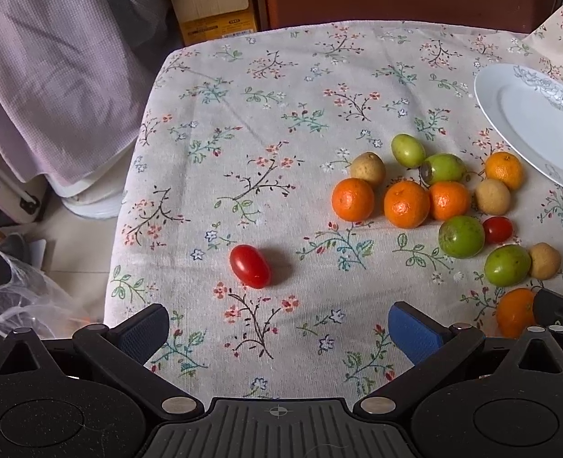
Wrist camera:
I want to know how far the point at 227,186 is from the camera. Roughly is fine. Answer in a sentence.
Relative to the camera, the point at 227,186 sits at a depth of 26 cm.

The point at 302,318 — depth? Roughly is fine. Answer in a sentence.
From where the picture was taken, the point at 302,318 is about 20 cm away.

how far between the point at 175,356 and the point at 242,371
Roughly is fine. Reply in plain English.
Straight-line distance, the point at 175,356 to the point at 242,371: 4 cm.

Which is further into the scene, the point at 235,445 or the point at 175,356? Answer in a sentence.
Checking the point at 235,445 against the point at 175,356, the farther from the camera turns out to be the point at 175,356.

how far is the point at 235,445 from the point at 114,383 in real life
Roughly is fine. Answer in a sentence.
The actual distance between the point at 114,383 and the point at 235,445 is close to 4 cm.

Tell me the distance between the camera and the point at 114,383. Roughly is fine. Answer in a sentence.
The point at 114,383 appears at a camera distance of 7 cm.

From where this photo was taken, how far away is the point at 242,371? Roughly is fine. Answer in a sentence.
Along the camera's viewing axis, the point at 242,371 is 18 cm out.

